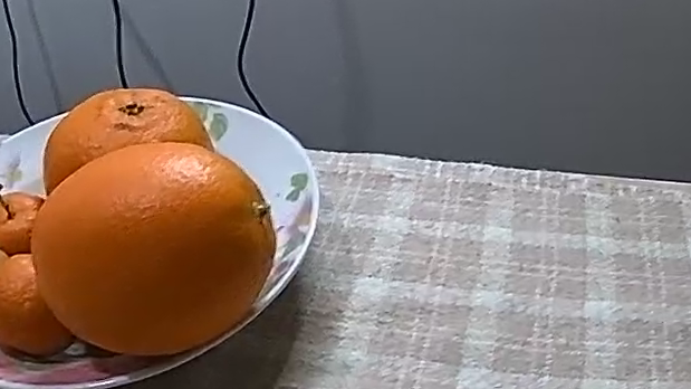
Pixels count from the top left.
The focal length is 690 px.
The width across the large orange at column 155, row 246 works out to 0.074 m.
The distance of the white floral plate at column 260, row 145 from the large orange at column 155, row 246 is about 0.129 m.
